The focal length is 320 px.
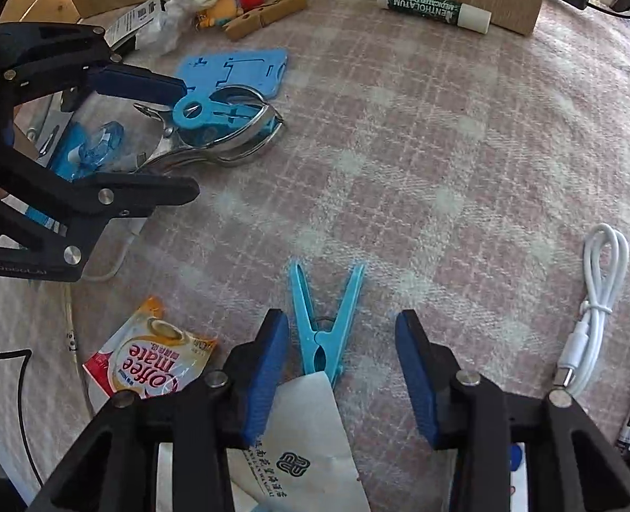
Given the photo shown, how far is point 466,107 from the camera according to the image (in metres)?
0.13

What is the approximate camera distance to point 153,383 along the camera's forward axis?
126mm

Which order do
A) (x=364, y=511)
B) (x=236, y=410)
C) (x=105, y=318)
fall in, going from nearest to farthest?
(x=236, y=410), (x=364, y=511), (x=105, y=318)

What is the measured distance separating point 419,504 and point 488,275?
108 millimetres

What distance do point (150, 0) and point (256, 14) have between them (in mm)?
143

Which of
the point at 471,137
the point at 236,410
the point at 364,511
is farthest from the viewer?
the point at 471,137

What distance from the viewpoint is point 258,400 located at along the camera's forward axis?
0.08m

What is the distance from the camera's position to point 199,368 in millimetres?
131

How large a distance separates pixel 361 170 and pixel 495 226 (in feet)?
0.21

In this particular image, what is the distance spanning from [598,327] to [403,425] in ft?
0.30

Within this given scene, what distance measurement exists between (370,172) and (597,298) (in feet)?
0.38

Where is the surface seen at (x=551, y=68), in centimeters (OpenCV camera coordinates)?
(13.3, -10.5, 12.2)

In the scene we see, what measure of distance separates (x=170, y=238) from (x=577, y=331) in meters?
0.19

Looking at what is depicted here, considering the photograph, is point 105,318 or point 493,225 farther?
point 105,318

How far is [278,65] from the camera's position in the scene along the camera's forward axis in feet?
0.51

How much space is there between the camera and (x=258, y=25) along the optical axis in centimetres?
16.9

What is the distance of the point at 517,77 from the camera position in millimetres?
128

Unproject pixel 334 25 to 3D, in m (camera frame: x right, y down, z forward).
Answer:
(0.009, -0.139, 0.159)

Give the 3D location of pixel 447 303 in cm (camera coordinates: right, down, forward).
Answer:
(5.3, 2.0, 12.1)

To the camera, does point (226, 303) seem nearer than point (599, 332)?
No

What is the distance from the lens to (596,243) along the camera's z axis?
10.3cm

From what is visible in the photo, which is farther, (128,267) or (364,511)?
(128,267)

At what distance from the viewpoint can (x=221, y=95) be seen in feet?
0.46
